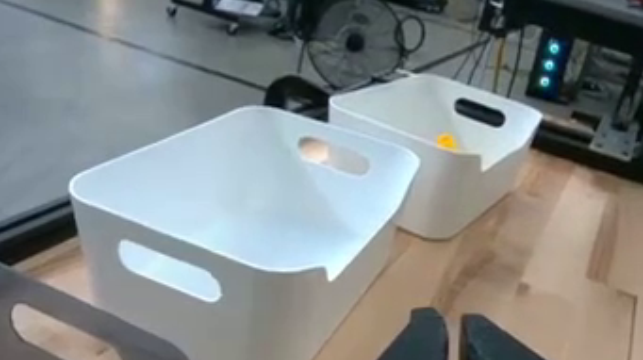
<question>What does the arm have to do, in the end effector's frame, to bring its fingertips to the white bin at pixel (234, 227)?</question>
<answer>Left 13.0cm, down 9.3cm, forward 32.4cm.</answer>
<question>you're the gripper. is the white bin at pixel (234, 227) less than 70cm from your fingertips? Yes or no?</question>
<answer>Yes.</answer>
